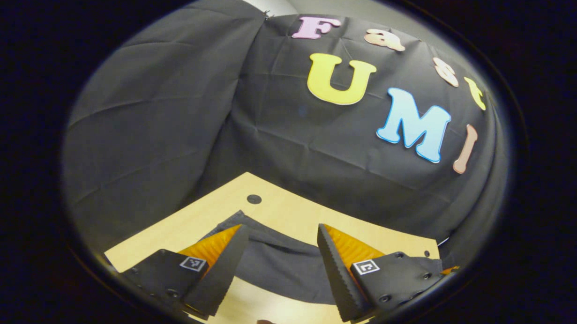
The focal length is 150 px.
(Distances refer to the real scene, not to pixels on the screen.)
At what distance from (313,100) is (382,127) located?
389 millimetres

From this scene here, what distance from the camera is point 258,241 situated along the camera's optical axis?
39.9cm

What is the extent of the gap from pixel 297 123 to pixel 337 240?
77.2 cm

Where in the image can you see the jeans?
[275,265]

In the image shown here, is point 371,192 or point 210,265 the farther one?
point 371,192

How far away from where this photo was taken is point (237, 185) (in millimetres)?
654

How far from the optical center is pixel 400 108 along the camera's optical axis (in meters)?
0.538

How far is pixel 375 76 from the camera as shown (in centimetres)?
54.7

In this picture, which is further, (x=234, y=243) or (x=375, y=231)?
(x=375, y=231)

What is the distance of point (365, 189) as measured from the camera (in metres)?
0.725

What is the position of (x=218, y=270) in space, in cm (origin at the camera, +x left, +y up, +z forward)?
(4.4, -7.8, 6.2)

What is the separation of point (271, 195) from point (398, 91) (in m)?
0.859

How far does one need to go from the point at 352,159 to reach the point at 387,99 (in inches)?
16.20

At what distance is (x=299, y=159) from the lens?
85.6 centimetres

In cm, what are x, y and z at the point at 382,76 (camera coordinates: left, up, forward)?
(-48.0, 49.9, 52.7)

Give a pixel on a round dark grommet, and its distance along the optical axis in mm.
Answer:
[254, 199], 594 mm

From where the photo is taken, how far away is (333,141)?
0.747 meters

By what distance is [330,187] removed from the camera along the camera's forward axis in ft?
2.673

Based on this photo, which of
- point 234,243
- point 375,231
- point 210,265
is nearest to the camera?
point 210,265
